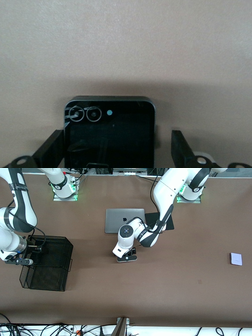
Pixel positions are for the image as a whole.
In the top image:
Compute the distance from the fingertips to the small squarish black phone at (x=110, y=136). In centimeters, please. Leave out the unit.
3.0
